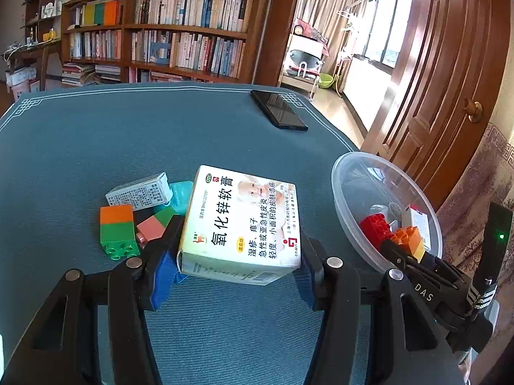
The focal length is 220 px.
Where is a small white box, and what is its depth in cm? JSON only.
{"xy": [139, 190], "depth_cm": 18.6}
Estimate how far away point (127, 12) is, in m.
0.983
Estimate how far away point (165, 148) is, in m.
0.297
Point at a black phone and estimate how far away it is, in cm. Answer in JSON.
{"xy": [279, 111], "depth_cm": 43.9}
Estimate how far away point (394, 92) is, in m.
1.019
